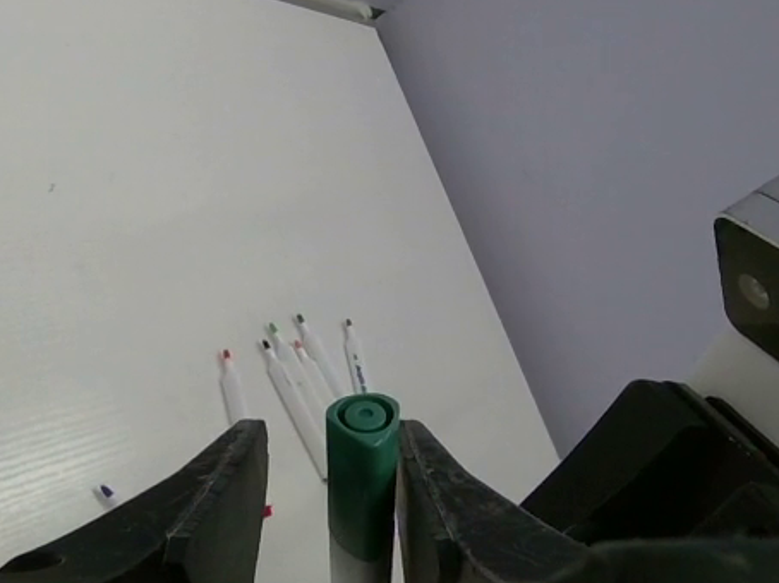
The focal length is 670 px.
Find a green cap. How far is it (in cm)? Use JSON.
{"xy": [362, 420], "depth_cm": 11.2}
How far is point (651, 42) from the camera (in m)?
0.628
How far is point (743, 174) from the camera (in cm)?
60.6
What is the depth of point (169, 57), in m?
0.502
